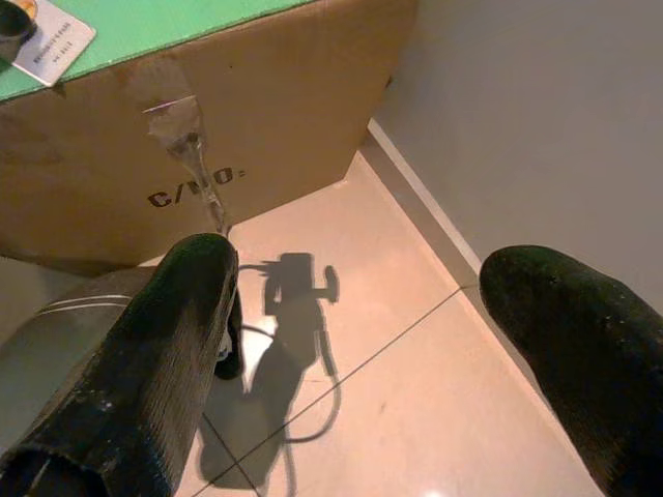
Camera-to-tiled floor @ (395, 342) range? No need to be exact.
740 millimetres.
is the spot at (380, 370) more distant from the lens than the spot at (36, 83)
Yes.
Estimate the camera's range to the spot at (408, 413). No need to be exact.
Maybe 711 millimetres.
